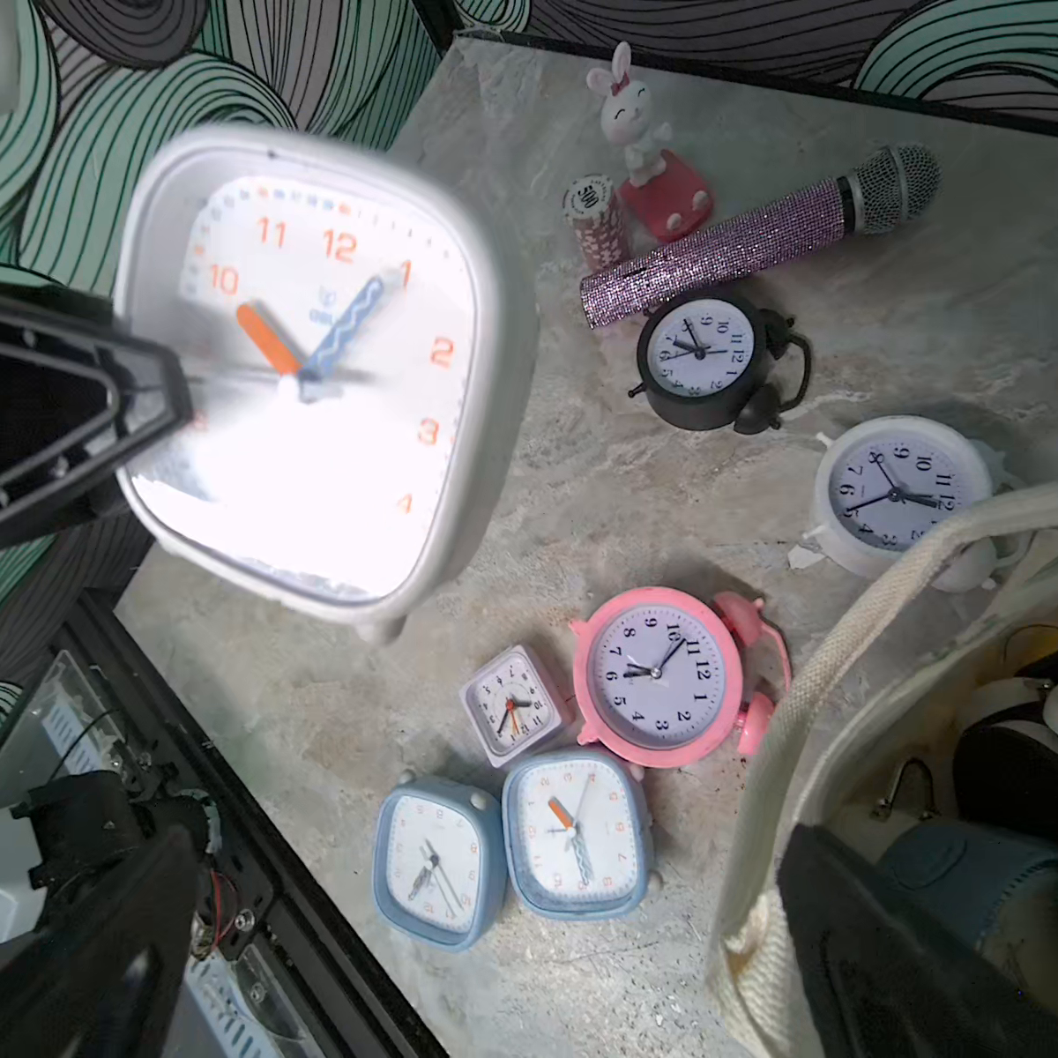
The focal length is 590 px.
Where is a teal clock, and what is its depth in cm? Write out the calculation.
Pixel: (437, 887)
Edges: (375, 853), (505, 872)
Apparent span = sqrt((505 - 375)^2 + (872 - 853)^2) = 131 px
Real span ≈ 9.8 cm
Depth = focal length * real span / apparent span = 590 * 9.8 / 131 = 44.1 cm
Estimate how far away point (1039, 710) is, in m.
0.27
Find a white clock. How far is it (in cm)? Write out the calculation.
Pixel: (337, 302)
Edges: (128, 328), (515, 437)
Apparent span = sqrt((515 - 128)^2 + (437 - 328)^2) = 402 px
Real span ≈ 9.3 cm
Depth = focal length * real span / apparent span = 590 * 9.3 / 402 = 13.6 cm
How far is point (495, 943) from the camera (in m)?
0.41
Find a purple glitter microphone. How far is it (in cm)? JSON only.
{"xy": [883, 192], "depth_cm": 39.2}
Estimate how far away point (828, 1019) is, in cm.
8.6
